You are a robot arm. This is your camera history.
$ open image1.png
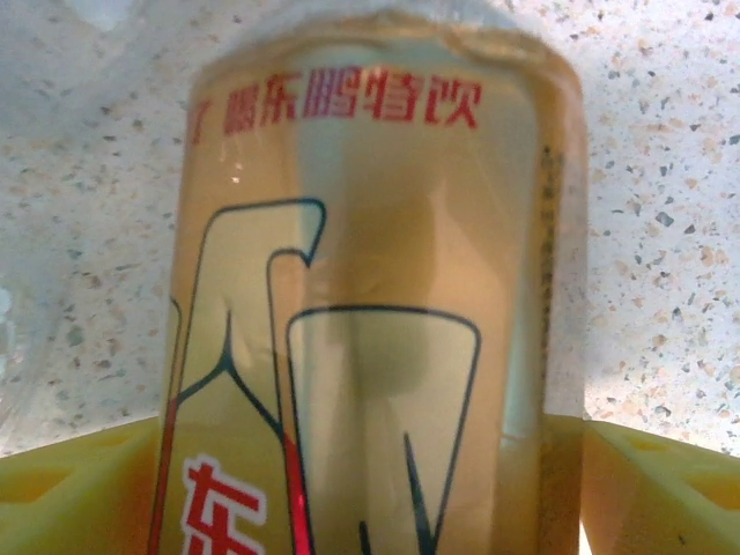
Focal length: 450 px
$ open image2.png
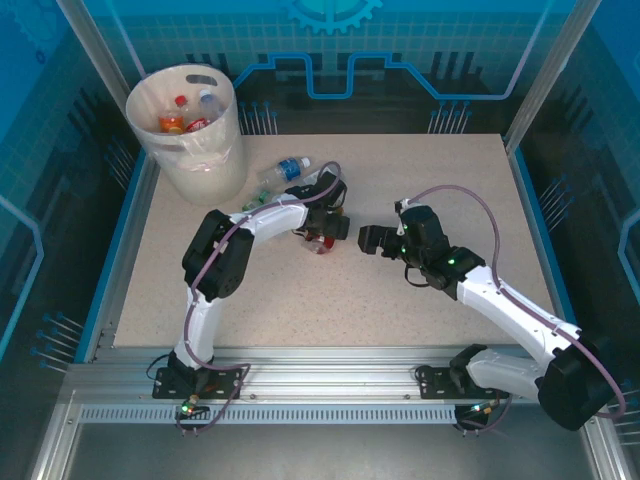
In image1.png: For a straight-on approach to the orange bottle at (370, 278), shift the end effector 0.001 m left and 0.044 m up.
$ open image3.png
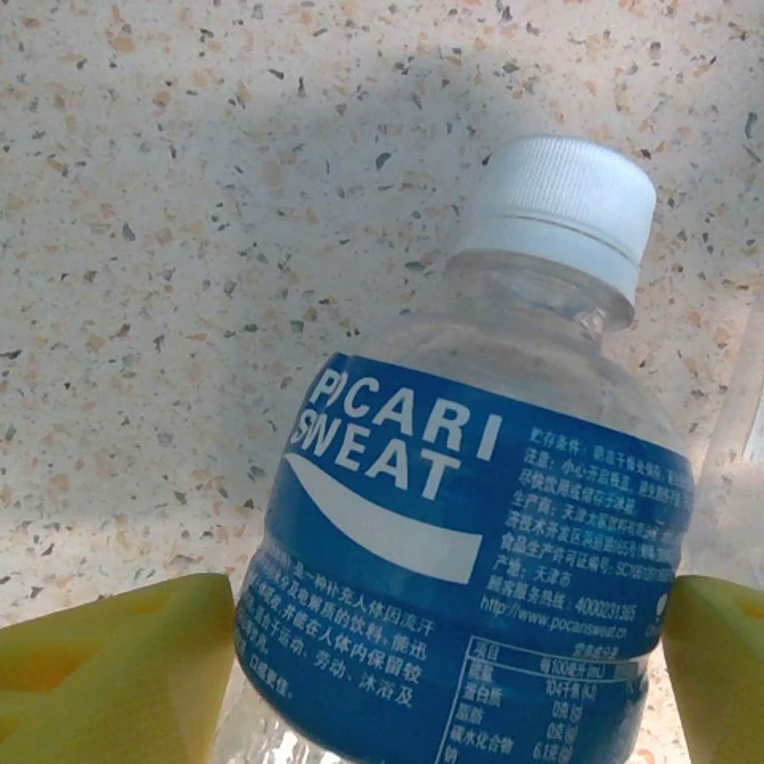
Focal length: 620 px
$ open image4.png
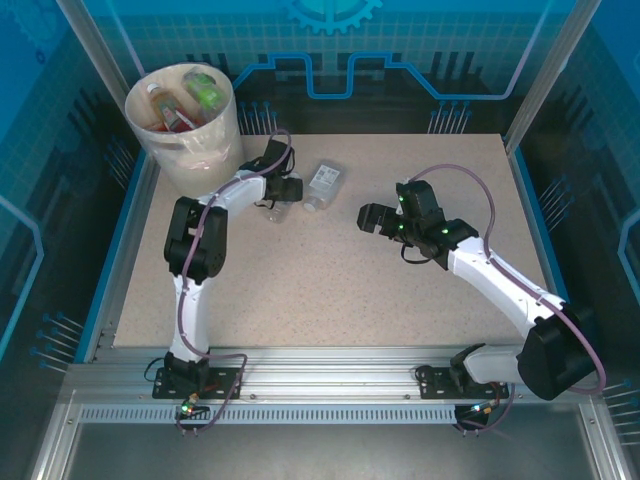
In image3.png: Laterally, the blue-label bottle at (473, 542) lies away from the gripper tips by 0.003 m right.
